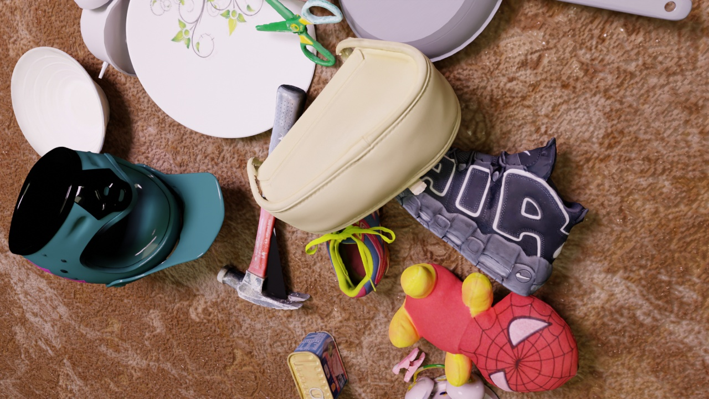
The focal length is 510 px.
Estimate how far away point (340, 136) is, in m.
0.49
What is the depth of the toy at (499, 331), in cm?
60.2
